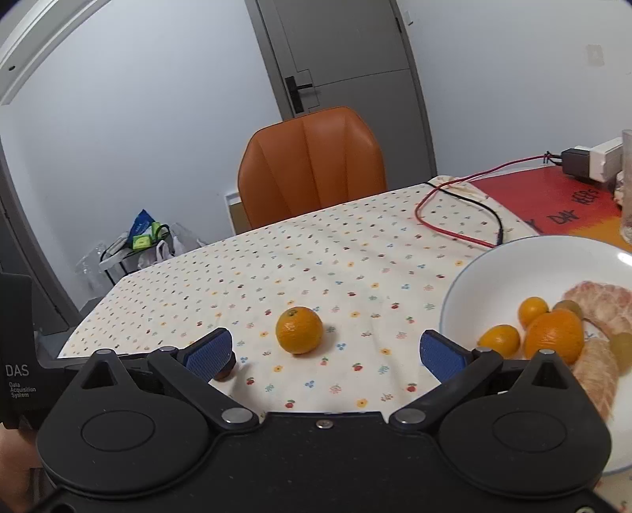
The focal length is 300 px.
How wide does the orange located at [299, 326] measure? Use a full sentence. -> The breadth of the orange located at [299, 326] is about 3.9 centimeters.
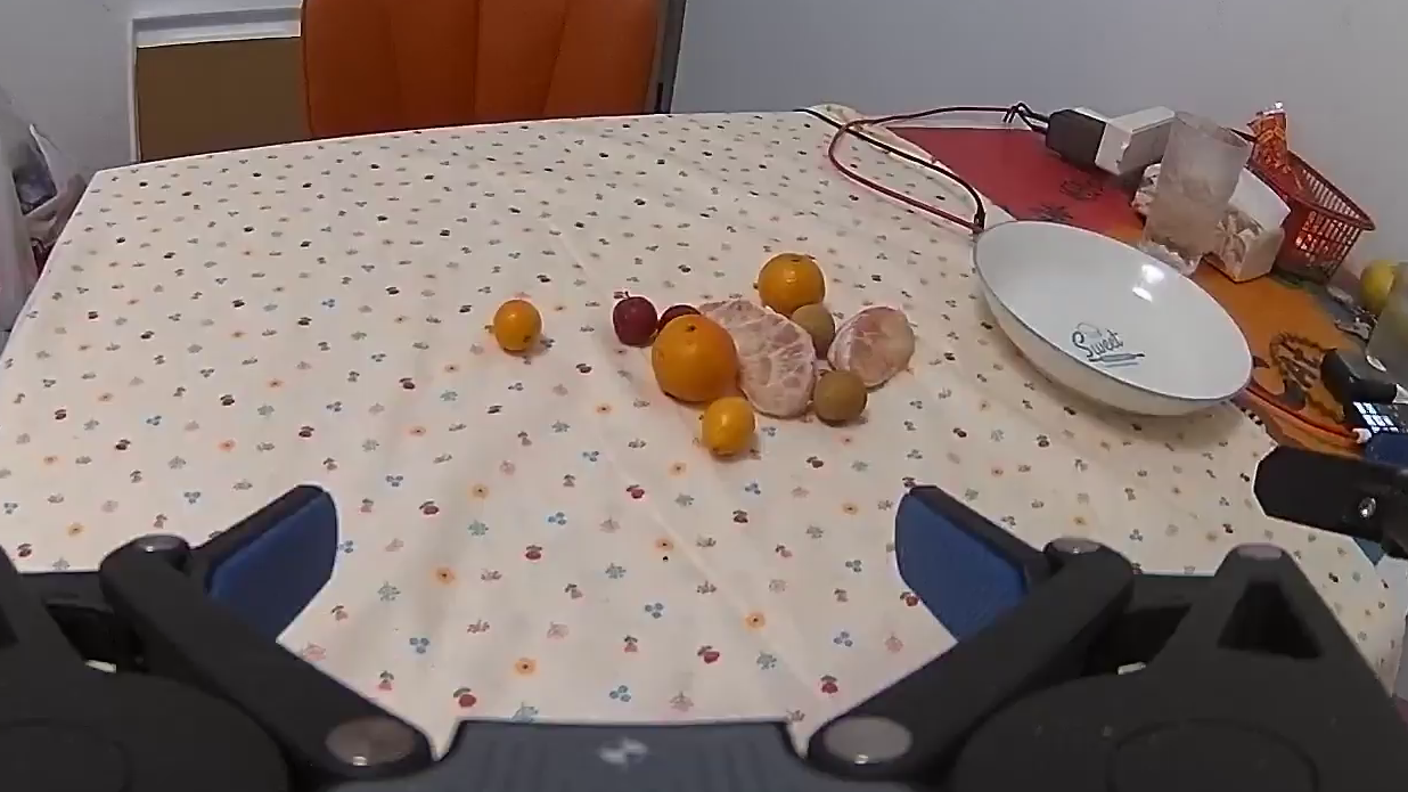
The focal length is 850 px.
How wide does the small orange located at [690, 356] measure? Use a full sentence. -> The breadth of the small orange located at [690, 356] is about 4.1 centimeters.
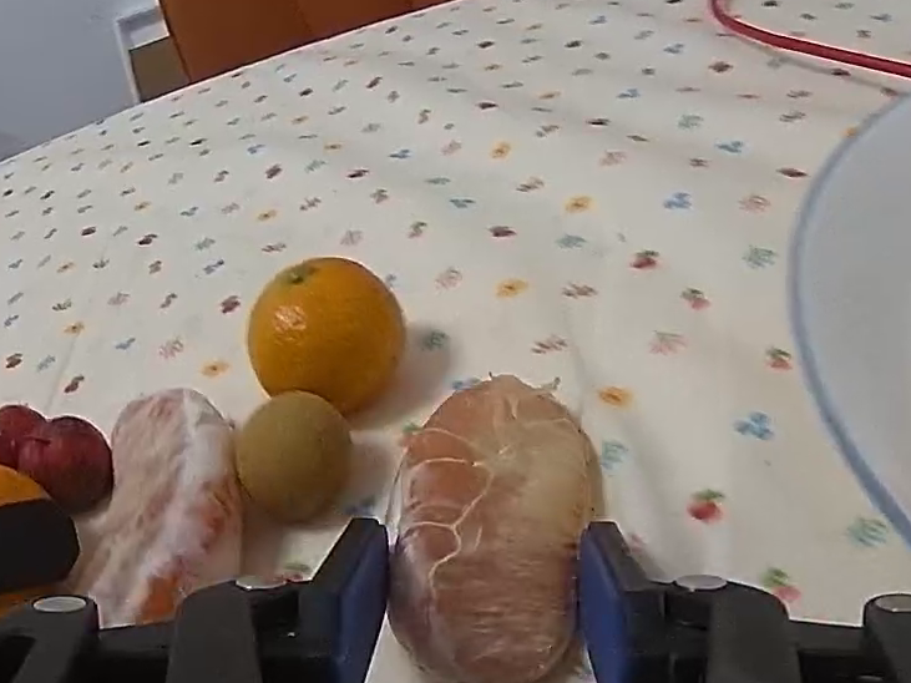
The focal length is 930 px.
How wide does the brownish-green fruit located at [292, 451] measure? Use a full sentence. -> The breadth of the brownish-green fruit located at [292, 451] is about 2.7 centimeters.
